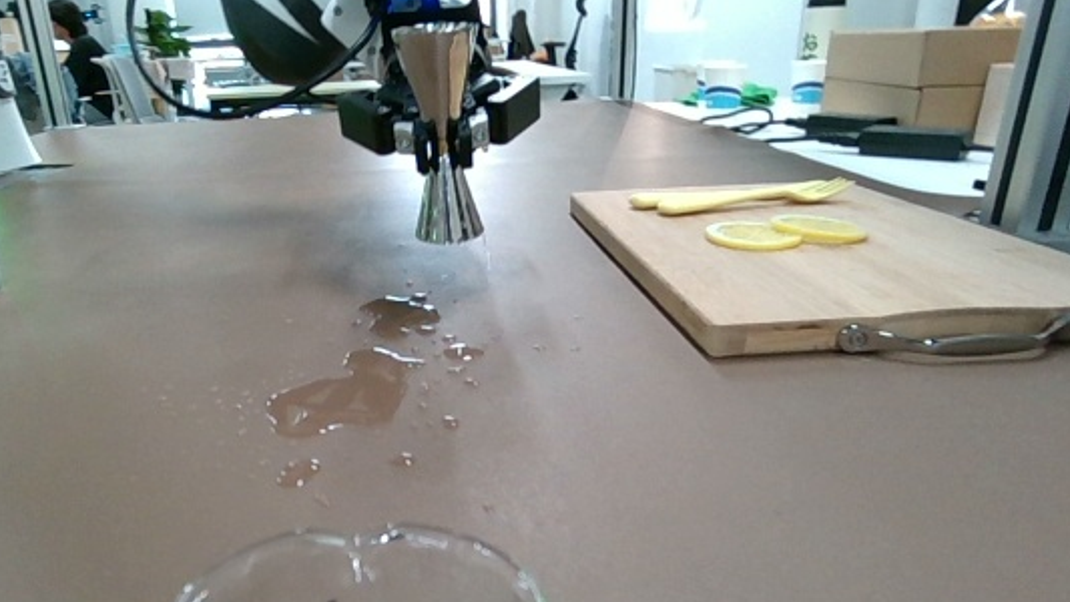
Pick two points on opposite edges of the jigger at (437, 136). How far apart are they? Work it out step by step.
True size ~ 12.9 cm
Edge pixels: (433, 22), (442, 243)
Apparent size = sqrt((442 - 433)**2 + (243 - 22)**2) = 221 px
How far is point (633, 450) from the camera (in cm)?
28.7
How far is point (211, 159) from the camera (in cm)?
104.4
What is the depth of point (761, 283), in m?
0.41
